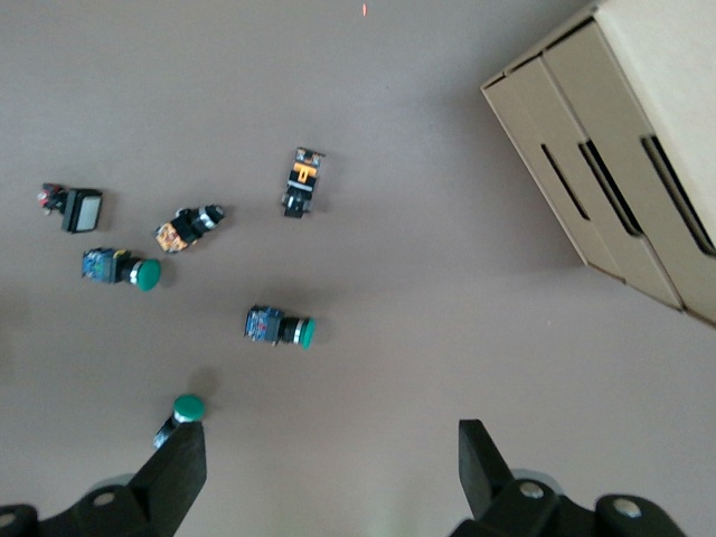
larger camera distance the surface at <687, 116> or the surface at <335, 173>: the surface at <335, 173>
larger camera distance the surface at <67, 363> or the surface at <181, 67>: the surface at <67, 363>
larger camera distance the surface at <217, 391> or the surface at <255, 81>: the surface at <217, 391>
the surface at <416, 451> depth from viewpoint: 582 millimeters
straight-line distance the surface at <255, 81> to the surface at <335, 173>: 131 millimeters
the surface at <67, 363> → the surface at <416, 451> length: 475 millimeters
